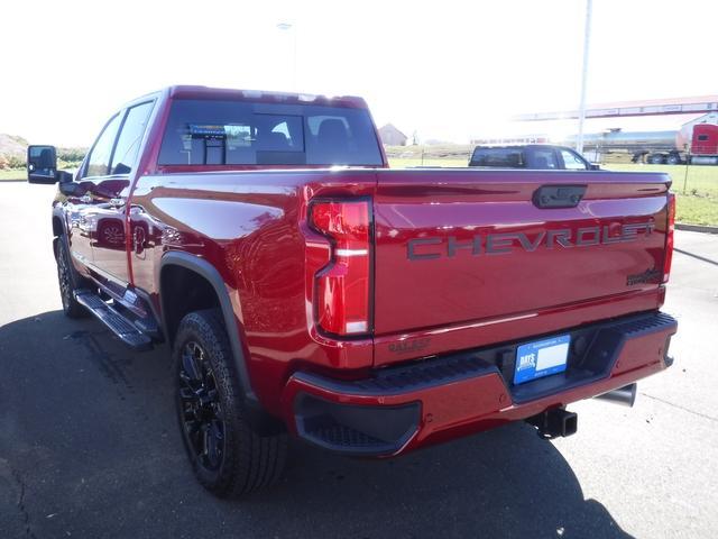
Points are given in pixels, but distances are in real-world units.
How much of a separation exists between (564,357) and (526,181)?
830 millimetres

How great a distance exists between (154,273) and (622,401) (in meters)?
2.58

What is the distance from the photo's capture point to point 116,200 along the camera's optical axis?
13.1 feet

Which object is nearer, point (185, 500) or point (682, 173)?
point (185, 500)

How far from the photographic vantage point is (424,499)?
2850 millimetres

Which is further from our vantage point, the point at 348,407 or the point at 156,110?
the point at 156,110

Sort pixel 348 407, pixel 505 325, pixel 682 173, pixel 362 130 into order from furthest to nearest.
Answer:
pixel 682 173 > pixel 362 130 > pixel 505 325 > pixel 348 407

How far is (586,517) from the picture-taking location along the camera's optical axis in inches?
106

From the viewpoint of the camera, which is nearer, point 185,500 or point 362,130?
point 185,500

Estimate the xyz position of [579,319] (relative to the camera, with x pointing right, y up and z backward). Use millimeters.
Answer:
(990, -224, -2652)

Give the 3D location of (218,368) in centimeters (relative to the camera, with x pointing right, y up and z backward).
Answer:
(-62, -44, -262)

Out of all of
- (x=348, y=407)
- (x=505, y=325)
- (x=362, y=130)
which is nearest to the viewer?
(x=348, y=407)

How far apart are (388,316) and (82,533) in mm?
1727

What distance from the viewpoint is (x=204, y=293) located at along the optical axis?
125 inches

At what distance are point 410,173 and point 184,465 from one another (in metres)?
2.12

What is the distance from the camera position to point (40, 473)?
10.1 feet

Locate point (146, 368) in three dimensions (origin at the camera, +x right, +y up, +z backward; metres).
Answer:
(-1.66, -0.78, -4.61)

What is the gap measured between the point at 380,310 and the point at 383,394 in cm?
28

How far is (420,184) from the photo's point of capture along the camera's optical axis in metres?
2.06

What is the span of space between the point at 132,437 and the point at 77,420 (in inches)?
19.2

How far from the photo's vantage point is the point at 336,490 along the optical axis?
116 inches

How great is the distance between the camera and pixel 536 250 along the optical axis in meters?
2.40

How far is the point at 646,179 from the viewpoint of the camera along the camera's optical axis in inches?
111
